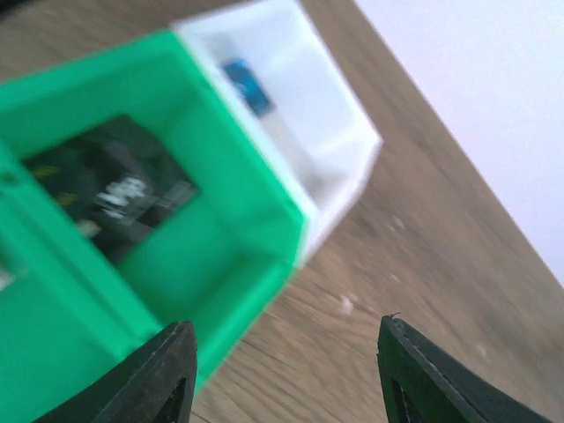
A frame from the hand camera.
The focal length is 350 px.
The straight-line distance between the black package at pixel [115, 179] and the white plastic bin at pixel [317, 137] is 18cm.
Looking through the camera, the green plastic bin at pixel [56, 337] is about 20cm away.
